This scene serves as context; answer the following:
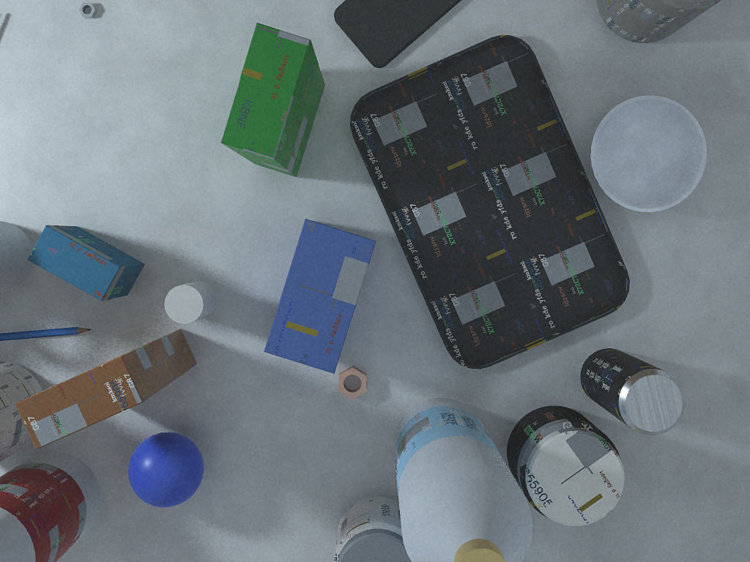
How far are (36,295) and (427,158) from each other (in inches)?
15.23

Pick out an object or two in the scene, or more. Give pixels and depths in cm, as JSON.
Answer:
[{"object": "box", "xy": [319, 296], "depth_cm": 71.9}]

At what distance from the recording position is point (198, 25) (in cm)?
78.2

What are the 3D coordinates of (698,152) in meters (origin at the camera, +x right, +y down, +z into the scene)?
(0.291, -0.115, 0.763)

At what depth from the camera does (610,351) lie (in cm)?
77.3

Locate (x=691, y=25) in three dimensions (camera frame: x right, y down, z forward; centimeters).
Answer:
(29.1, -23.5, 78.3)

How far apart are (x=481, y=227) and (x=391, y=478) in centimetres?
25.1

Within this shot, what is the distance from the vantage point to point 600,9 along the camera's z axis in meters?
0.771

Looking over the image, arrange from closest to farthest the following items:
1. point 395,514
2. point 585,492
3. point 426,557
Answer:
point 426,557
point 585,492
point 395,514

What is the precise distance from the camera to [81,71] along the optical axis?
0.784 metres

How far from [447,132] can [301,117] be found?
15.9 cm

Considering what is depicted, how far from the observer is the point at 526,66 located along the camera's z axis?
2.564 feet

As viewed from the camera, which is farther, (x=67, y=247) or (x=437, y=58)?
(x=437, y=58)

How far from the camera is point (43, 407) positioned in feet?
2.003

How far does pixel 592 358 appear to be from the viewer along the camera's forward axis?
78.0cm

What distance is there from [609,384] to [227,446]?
1.163 ft

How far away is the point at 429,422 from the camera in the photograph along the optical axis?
2.317 feet

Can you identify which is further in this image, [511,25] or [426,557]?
[511,25]
